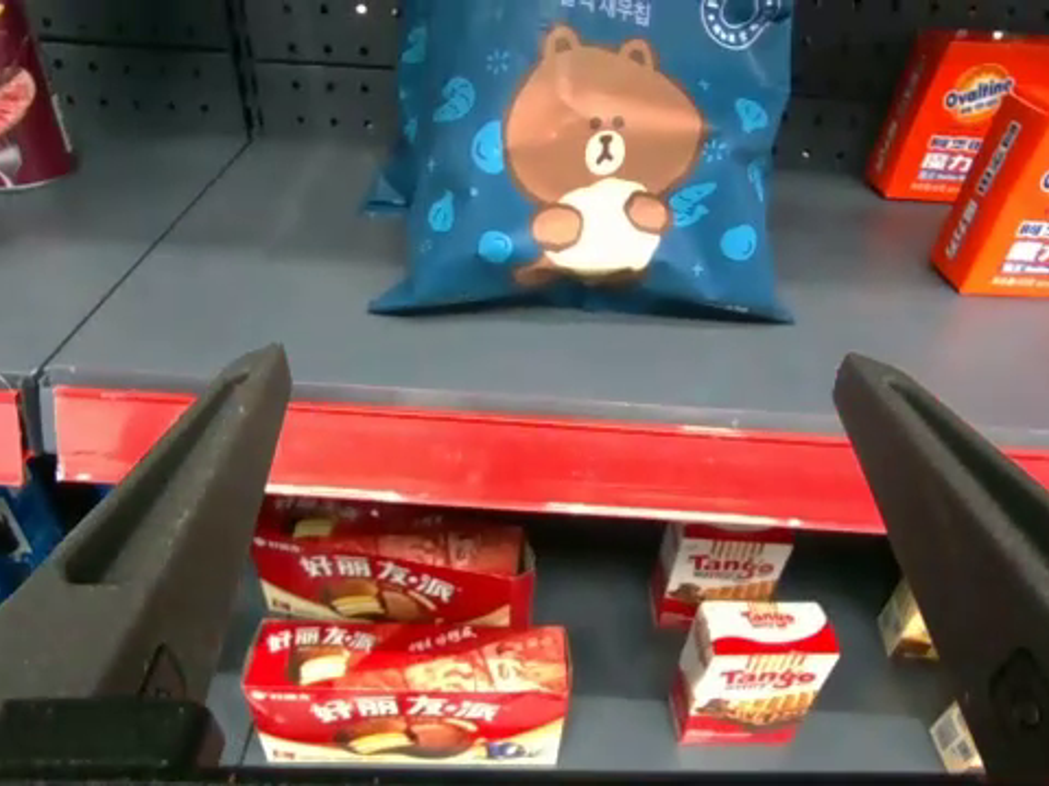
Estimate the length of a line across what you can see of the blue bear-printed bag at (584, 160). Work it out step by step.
True size ≈ 16.1 cm
Endpoints: (414, 160), (768, 160)
Size in pixels = 768 − 414 = 354 px
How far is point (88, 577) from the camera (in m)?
0.08
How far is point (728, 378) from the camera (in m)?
0.32
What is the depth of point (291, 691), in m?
0.51
